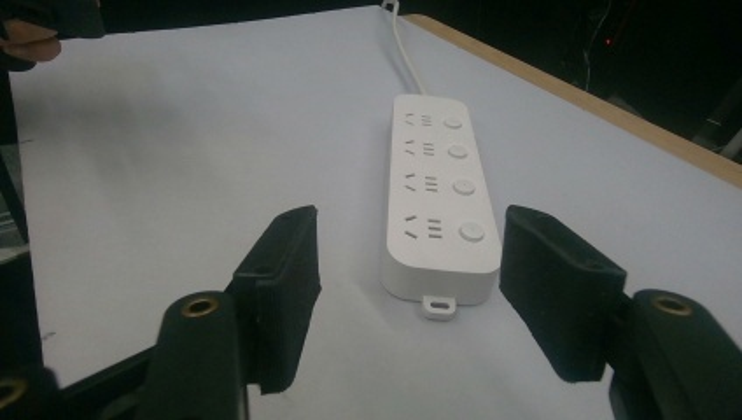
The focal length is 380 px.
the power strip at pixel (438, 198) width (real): 7 cm
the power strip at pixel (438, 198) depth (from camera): 24 cm
